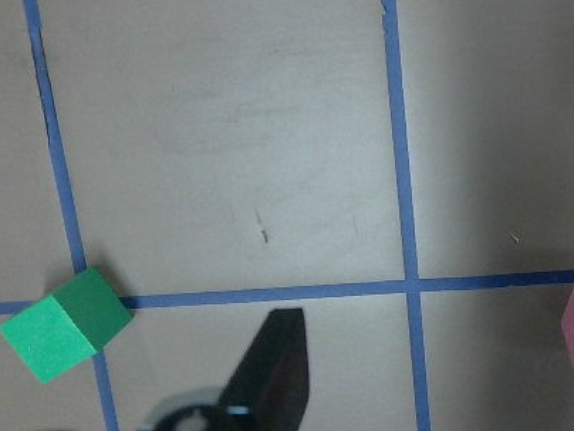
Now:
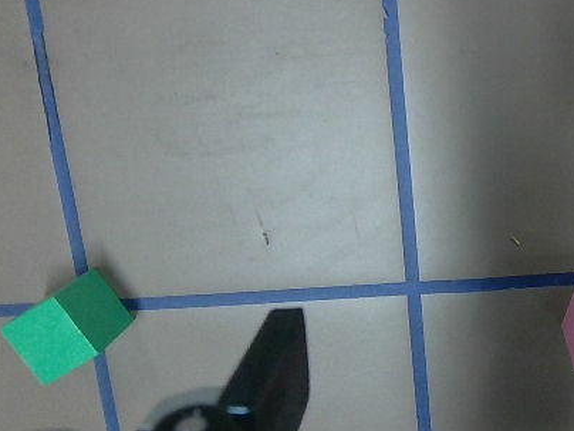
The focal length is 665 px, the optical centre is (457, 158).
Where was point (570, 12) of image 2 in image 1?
[569, 8]
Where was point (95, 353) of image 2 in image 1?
[94, 352]
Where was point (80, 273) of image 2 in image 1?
[78, 271]
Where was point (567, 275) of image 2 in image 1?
[566, 272]
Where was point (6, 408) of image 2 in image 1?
[4, 407]
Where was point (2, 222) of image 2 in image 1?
out of view
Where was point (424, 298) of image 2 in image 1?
[423, 295]
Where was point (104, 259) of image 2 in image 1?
[102, 257]
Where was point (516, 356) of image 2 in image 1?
[515, 354]
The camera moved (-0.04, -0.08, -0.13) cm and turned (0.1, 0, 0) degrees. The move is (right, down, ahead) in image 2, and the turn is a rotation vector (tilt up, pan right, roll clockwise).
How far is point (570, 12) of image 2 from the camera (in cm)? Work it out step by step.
Match in image 1: (569, 8)
Lens distortion: small
Without the rotation = (569, 8) rotated by (-0.1, 0, 0) degrees = (569, 9)
Parallax in y = 9 - 12 = -3 px, too small to triangulate
Depth ~ 43.0 cm
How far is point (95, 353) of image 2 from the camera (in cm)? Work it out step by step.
Match in image 1: (94, 352)
Lens distortion: small
Without the rotation = (94, 352) rotated by (-0.1, 0, 0) degrees = (94, 353)
Parallax in x = 94 - 95 = -1 px, too small to triangulate
Depth ~ 43.3 cm
